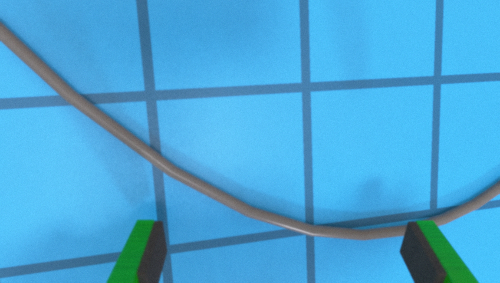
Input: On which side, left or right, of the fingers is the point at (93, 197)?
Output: Left.
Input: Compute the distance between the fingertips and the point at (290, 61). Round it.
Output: About 5 cm.
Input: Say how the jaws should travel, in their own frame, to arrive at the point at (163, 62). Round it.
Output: Left: 4 cm / up: 4 cm / forward: 3 cm.
